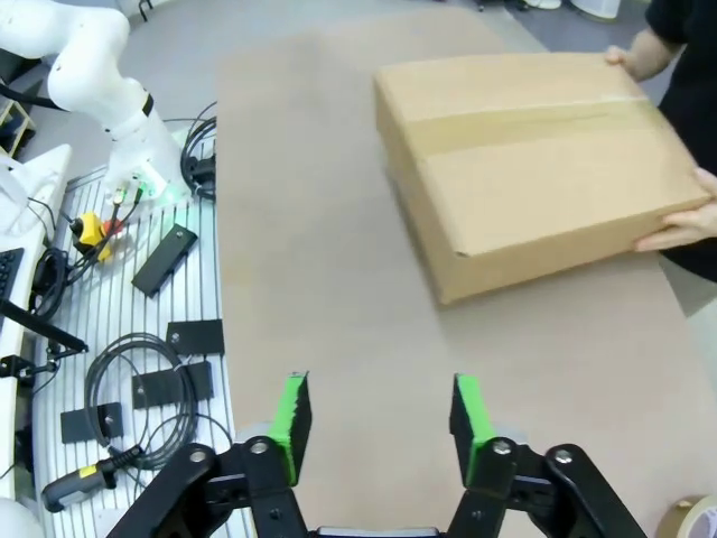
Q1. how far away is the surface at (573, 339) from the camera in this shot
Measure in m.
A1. 0.436 meters

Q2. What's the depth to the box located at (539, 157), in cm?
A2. 35.4 centimeters

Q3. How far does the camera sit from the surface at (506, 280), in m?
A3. 0.397 meters

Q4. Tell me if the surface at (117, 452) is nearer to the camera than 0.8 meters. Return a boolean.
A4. true

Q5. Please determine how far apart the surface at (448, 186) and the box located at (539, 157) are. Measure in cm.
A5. 10.2 centimeters

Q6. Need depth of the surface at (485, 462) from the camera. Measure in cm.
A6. 9.1 centimeters

